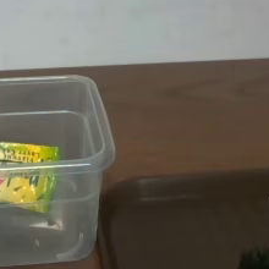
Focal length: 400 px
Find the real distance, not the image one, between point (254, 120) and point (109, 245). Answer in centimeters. 26.5 centimeters
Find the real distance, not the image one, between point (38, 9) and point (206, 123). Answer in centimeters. 28.3 centimeters
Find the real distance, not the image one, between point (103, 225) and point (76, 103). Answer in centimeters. 10.7 centimeters
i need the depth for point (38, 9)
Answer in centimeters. 55.7 centimeters
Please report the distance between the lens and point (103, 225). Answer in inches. 12.9 inches
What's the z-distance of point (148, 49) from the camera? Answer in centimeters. 62.5 centimeters
